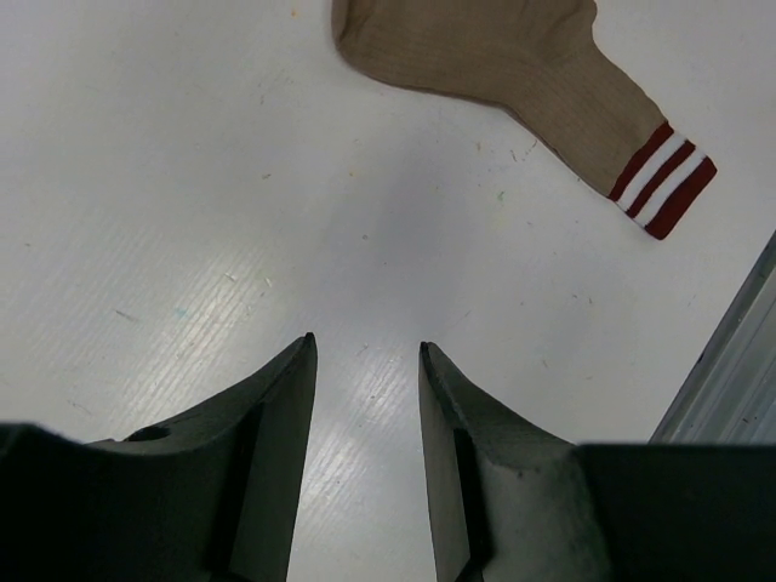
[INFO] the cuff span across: 70 mm.
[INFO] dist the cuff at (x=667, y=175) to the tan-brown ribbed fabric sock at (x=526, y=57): 139 mm.
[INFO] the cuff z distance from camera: 354 mm.
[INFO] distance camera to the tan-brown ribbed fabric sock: 330 mm.
